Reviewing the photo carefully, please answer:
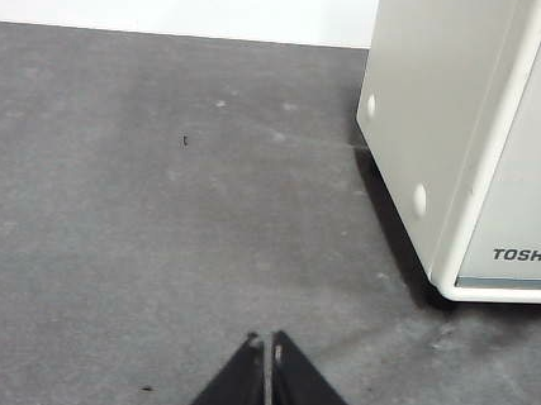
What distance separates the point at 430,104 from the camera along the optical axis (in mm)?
297

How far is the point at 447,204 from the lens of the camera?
27.0cm

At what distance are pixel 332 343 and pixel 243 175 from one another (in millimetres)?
171

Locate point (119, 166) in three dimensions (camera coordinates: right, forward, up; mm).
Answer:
(-109, 415, 26)

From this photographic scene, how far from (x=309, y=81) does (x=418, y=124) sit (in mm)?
300

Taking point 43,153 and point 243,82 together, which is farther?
point 243,82

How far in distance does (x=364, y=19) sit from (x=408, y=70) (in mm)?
394

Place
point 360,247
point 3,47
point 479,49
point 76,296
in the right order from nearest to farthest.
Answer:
point 479,49, point 76,296, point 360,247, point 3,47

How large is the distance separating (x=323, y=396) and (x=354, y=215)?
0.302 metres

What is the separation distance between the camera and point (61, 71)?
55.7cm

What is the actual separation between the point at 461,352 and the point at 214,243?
15.1 centimetres

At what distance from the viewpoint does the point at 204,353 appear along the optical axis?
0.891 feet

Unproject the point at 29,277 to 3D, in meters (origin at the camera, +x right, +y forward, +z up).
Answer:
(-0.128, 0.305, -0.040)

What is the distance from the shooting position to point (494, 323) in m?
0.308

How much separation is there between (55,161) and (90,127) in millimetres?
60

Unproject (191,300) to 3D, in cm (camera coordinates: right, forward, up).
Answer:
(-4.1, 30.2, -5.2)

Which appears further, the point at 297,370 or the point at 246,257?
the point at 246,257

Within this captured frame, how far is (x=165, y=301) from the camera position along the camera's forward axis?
0.299 m

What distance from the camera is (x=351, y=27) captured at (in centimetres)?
69.9

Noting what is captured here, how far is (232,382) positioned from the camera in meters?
0.095

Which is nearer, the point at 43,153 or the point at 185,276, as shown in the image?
the point at 185,276

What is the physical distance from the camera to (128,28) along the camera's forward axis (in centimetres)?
68.0

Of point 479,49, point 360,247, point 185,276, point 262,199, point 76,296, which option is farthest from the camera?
point 262,199
